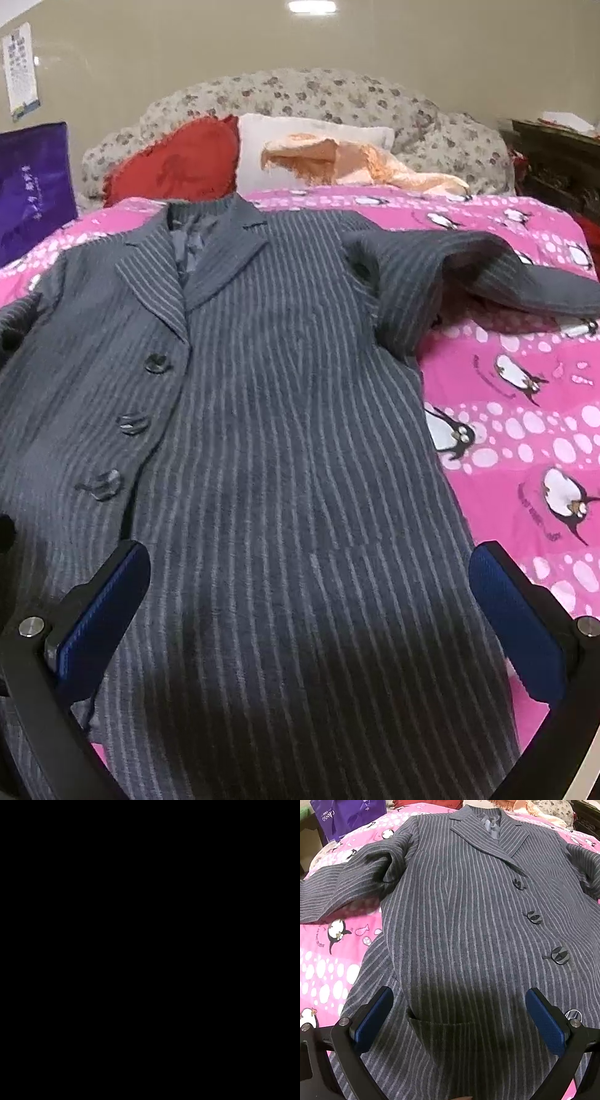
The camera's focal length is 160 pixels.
Input: Any idea how far pixel column 443, row 939 is from the grey pinstriped coat near column 466, row 922?
Output: roughly 0.03 meters
Input: closest to cam between pixel column 581, row 874 and the grey pinstriped coat near column 466, row 922?
Output: Should be the grey pinstriped coat near column 466, row 922.
Input: between pixel column 563, row 912 and pixel column 502, row 867 which is further from camera
Output: Pixel column 502, row 867, by depth.
Input: Estimate the real-world distance between pixel column 362, row 844 and pixel column 532, row 902.
Output: Best guess: 0.40 meters.
Input: depth check: pixel column 532, row 902 vs pixel column 362, row 844, which is farther
Output: Pixel column 362, row 844 is the farther one.
